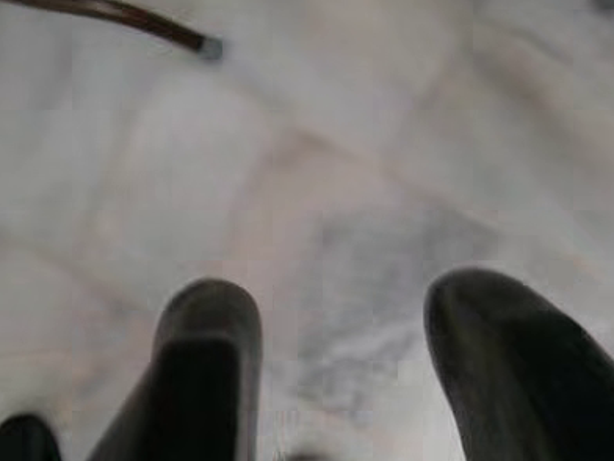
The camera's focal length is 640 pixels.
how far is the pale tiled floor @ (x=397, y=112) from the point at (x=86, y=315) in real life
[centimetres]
39.5
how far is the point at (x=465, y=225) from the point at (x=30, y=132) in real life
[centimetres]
48.7
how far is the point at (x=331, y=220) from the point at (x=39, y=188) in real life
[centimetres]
31.8
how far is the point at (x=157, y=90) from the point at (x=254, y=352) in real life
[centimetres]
66.4
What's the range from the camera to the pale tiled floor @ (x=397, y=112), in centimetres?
70.5
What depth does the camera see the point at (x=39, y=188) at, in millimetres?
682
